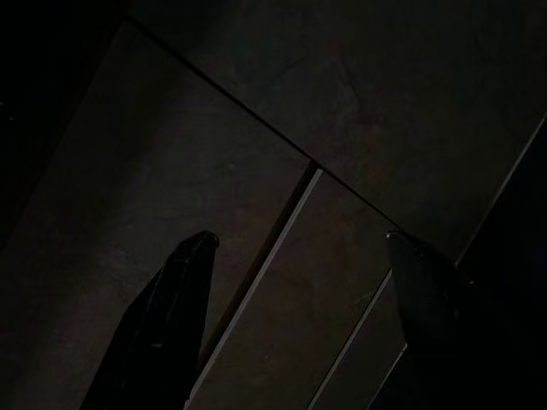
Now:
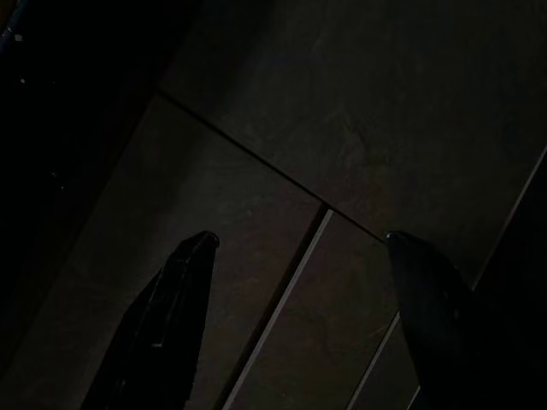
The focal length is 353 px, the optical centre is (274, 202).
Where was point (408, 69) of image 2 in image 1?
[409, 18]
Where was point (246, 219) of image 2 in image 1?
[229, 174]
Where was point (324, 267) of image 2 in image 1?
[311, 229]
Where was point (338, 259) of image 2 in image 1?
[326, 221]
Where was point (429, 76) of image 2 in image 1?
[431, 28]
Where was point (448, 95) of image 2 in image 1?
[449, 51]
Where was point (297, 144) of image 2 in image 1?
[286, 94]
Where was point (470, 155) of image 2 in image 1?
[468, 121]
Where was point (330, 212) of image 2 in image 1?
[319, 171]
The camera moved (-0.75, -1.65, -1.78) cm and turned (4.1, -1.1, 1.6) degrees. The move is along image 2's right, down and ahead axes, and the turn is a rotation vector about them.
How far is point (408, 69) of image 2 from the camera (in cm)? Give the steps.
Match in image 1: (409, 18)
Lens distortion: small
Without the rotation = (409, 18) rotated by (-4.1, 1.1, -1.6) degrees = (407, 44)
Disparity in y = 44 - 69 = -25 px
Pixels from centre = 44 - 202 = -158 px
Depth = (focal length · move down - pixels from centre · move ahead) / disparity = (353 · (-1.65) - (-158) · (-1.78)) / (-25) = (-582.45 - 281.24) / (-25) = -863.69 / (-25) = 34.5 cm
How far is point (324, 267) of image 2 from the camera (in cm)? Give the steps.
Match in image 1: (311, 229)
Lens distortion: small
Without the rotation = (311, 229) rotated by (-4.1, 1.1, -1.6) degrees = (319, 254)
Disparity in y = 254 - 267 = -13 px
Pixels from centre = 254 - 202 = 52 px
Depth = (focal length · move down - pixels from centre · move ahead) / disparity = (353 · (-1.65) - 52 · (-1.78)) / (-13) = (-582.45 - (-92.56)) / (-13) = -489.89 / (-13) = 37.7 cm
